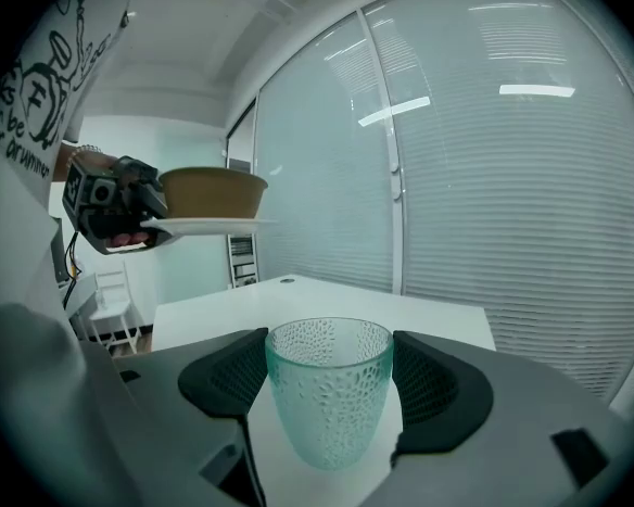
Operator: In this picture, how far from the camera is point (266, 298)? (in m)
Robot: roughly 0.53 meters
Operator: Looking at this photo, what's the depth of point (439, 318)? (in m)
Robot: roughly 0.30 meters
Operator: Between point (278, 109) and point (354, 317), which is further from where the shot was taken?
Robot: point (278, 109)
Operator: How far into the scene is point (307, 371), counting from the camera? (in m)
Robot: roughly 0.06 meters
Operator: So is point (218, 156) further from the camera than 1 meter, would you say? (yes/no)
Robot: yes
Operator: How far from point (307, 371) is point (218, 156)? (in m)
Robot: roughly 2.43 meters
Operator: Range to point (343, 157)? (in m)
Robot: roughly 0.64 meters
